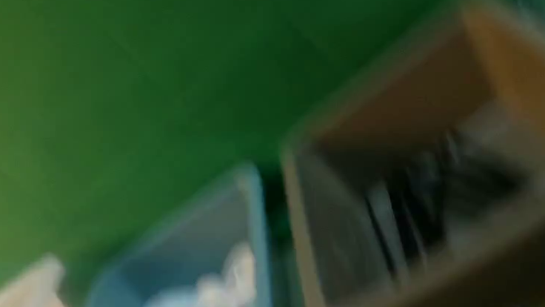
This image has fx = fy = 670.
1. I want to know how far point (486, 139) is from the camera.
26.8 in.
2. How far is it from point (348, 6) over to point (121, 199)?
12.2 in.
3. More than 60 in between the camera and point (119, 128)?
No.
4. how far away is point (121, 199) from the camera in this shot
28.2 in.
